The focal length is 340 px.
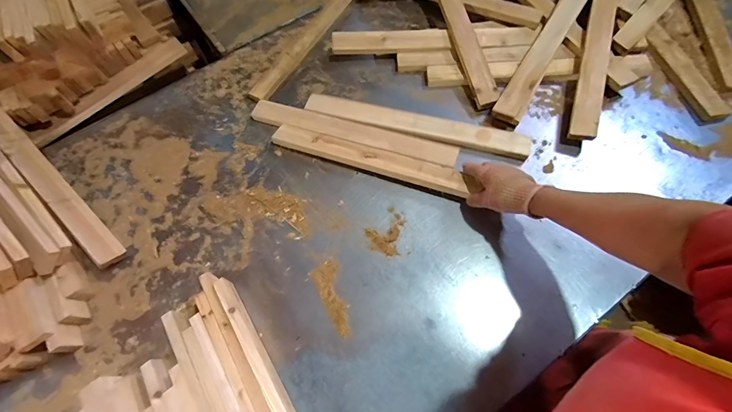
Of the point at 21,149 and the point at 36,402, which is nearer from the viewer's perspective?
the point at 36,402

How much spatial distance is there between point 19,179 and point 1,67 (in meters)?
0.347

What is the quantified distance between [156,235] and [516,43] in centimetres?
94.7

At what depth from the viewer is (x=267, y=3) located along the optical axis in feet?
3.481

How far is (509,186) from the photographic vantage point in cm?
57.9

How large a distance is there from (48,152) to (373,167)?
0.790 m

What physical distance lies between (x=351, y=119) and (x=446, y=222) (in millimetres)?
321

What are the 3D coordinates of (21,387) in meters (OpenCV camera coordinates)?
(-0.592, 0.312, 0.585)

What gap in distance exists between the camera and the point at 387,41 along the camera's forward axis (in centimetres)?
89.7

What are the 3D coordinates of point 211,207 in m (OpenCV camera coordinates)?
(-0.326, 0.004, 0.717)

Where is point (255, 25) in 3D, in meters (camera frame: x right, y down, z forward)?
(-0.331, -0.542, 1.021)

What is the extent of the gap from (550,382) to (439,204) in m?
0.405

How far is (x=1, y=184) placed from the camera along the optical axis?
65.1 cm

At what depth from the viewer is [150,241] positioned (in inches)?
27.45

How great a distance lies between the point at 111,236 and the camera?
68.6cm

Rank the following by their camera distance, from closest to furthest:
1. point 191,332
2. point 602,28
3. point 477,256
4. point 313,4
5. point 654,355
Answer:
1. point 654,355
2. point 191,332
3. point 477,256
4. point 602,28
5. point 313,4

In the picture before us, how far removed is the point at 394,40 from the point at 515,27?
313mm

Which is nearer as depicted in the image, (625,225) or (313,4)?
(625,225)

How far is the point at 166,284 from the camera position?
65.5 cm

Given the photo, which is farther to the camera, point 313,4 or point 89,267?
point 313,4

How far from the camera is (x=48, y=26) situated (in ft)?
2.461

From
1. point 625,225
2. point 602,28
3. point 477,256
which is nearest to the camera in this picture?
point 625,225

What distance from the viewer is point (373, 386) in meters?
0.546
